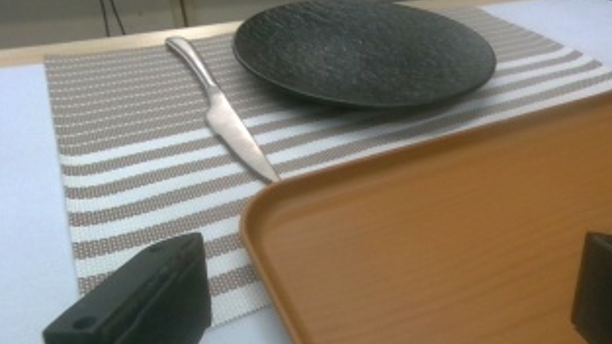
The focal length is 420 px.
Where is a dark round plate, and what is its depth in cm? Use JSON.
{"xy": [350, 53], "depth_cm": 35.3}
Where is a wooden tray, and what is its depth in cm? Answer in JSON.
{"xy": [415, 245], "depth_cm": 20.7}
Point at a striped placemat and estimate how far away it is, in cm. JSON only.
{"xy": [159, 186], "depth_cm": 22.9}
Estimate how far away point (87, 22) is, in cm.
113.4
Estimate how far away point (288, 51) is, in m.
0.342
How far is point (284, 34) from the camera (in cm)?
35.9
